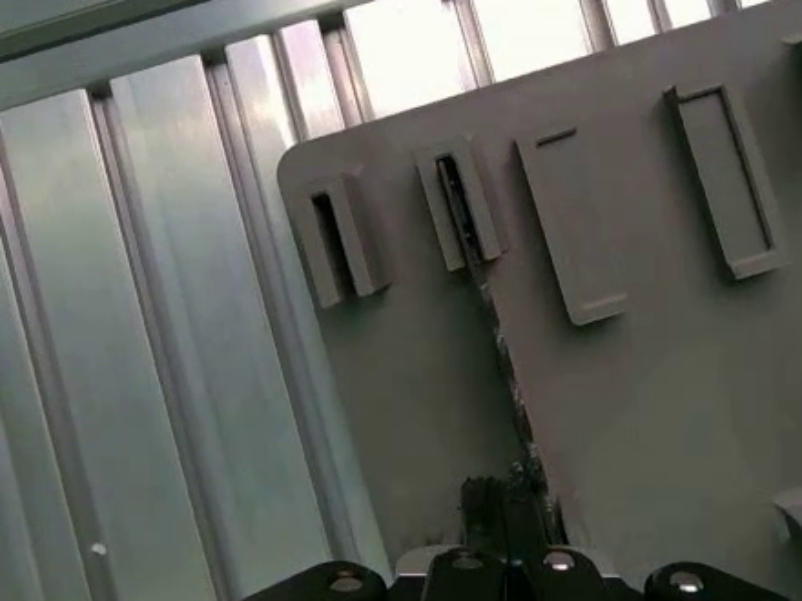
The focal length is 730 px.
Question: the grey holder block seen at 715,130 how wide
Answer: About 0.019 m

Question: What's the range from the camera to the grey holder block seen at 715,130?
Answer: About 0.206 m

Question: How long is the grey holder block seen at 715,130?
Answer: About 0.055 m

